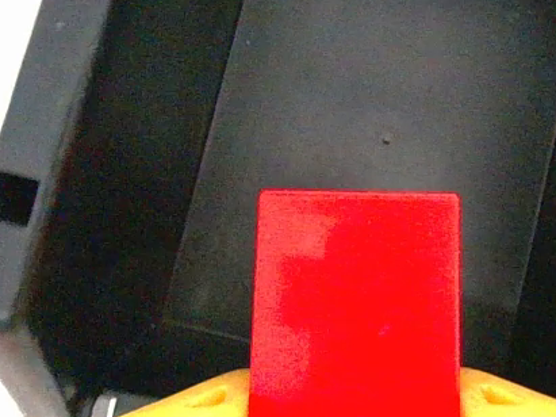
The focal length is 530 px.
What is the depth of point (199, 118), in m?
0.14
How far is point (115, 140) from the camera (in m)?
0.09
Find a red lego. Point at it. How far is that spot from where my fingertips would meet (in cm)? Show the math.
Where the fingertips would meet: pixel (353, 401), depth ≈ 9.3 cm
Red lego: pixel (355, 317), depth ≈ 7.9 cm
Ahead = object depth - fingertip depth = 7.9 - 9.3 = -1.4 cm
Right of the fingertips ≈ 0.0 cm
Down from the fingertips ≈ -1.8 cm
Straight-line distance = √(ahead² + right² + down²) = √((-1.4)² + 0.0² + (-1.8)²) = 2.3 cm
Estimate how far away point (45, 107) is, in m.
0.08
